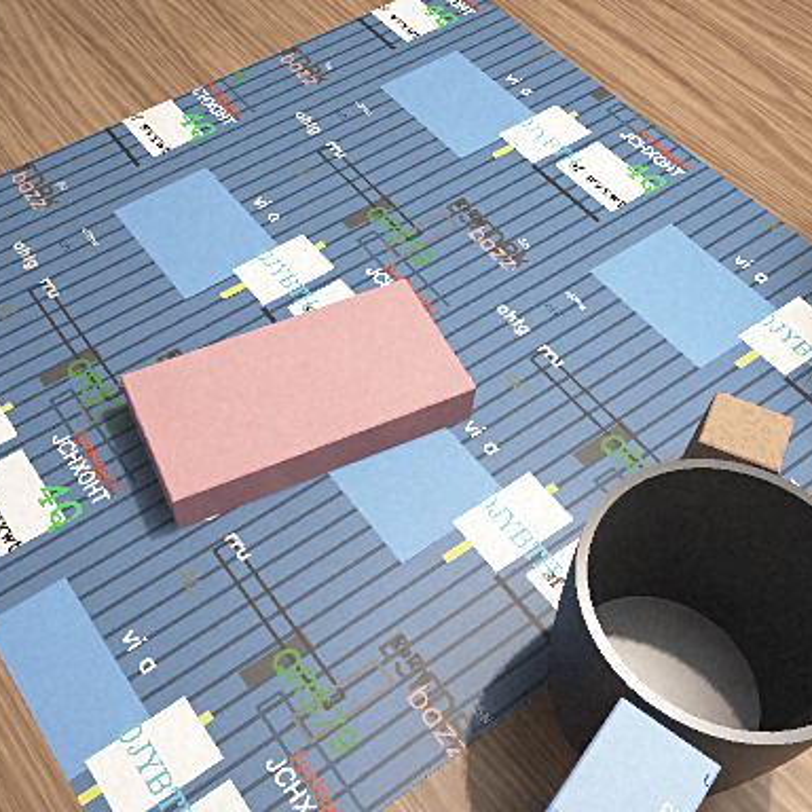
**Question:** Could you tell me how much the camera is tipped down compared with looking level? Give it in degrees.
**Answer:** 55°

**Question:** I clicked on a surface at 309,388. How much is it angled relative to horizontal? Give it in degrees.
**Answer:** 0°

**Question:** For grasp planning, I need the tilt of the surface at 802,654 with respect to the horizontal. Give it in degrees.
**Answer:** 85°

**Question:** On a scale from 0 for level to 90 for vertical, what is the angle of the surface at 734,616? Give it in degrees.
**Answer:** 83°

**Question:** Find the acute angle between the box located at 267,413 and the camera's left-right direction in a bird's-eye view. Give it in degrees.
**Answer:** 27°

